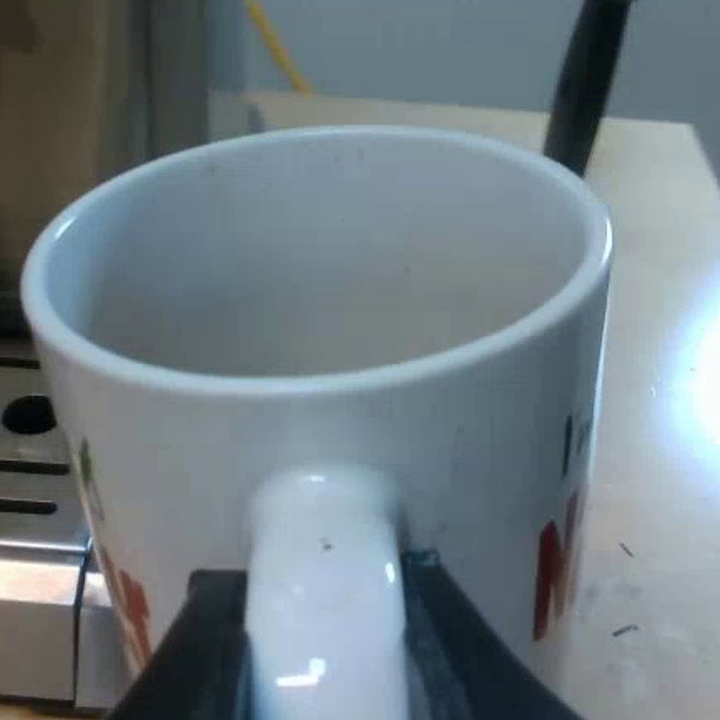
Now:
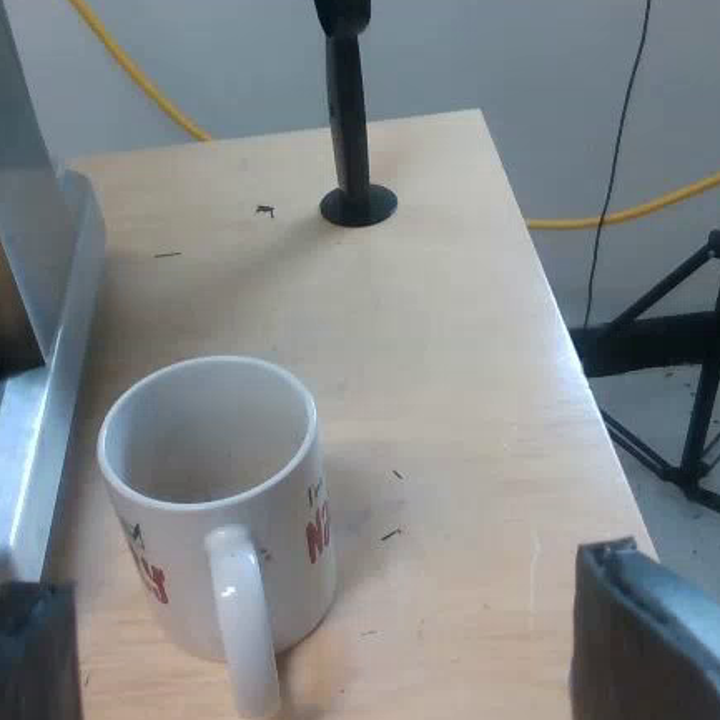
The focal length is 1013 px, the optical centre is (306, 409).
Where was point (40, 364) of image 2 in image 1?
hidden
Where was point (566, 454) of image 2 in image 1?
out of view
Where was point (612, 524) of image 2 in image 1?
out of view
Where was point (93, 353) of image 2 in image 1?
hidden
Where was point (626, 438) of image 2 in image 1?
hidden
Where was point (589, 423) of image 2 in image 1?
out of view
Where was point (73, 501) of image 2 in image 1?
hidden
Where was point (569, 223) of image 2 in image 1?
hidden
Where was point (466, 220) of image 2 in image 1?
[685, 248]
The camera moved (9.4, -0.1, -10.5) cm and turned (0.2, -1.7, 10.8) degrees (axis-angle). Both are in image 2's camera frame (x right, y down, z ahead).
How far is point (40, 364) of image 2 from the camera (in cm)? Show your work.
Same point in image 1: hidden, so can't triangulate
Estimated depth ≈ 48.1 cm
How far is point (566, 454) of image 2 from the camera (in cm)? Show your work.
Same point in image 1: out of view, so can't triangulate
Estimated depth ≈ 47.7 cm
